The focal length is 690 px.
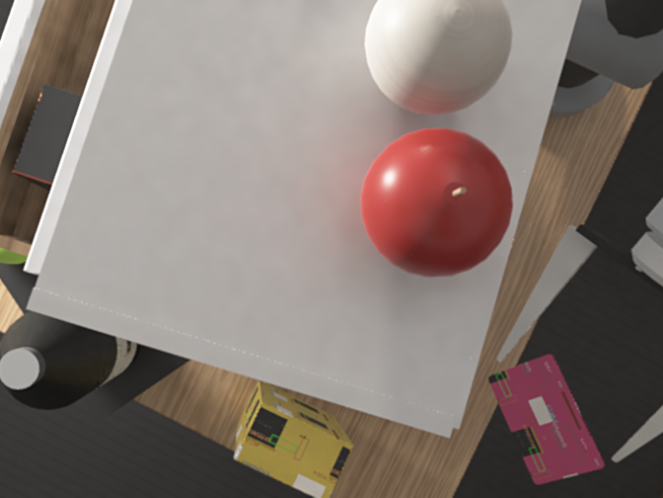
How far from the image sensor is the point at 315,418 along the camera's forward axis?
0.74 m

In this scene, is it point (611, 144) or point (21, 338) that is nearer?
point (21, 338)

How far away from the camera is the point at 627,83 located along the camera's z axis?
766 mm

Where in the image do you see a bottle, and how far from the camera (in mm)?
(58, 360), 542 mm

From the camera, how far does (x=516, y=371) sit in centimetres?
52.8

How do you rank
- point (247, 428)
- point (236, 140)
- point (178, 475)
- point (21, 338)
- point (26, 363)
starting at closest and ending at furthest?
point (236, 140) < point (26, 363) < point (21, 338) < point (247, 428) < point (178, 475)

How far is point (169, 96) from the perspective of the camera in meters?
0.34

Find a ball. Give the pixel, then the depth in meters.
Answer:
(438, 51), 0.293 meters

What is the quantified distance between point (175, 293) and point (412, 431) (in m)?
0.58

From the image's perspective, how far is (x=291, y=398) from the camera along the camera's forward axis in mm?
805

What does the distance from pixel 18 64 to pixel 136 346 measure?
407 millimetres

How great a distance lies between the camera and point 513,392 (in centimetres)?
53.0

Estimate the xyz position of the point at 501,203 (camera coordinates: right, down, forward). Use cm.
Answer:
(7.2, -2.0, 29.8)

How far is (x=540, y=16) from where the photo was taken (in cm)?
36.6

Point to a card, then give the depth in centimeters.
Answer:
(545, 420), 51.9 centimeters

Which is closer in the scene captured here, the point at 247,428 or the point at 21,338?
the point at 21,338

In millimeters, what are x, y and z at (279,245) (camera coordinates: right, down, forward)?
(-26, -2, 342)

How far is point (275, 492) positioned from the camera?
1.74 m

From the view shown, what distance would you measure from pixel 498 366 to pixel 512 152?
558mm

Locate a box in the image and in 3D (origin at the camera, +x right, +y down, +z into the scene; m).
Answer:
[292, 442], at (-0.038, 0.189, 0.672)

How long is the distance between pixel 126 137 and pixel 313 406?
558 mm
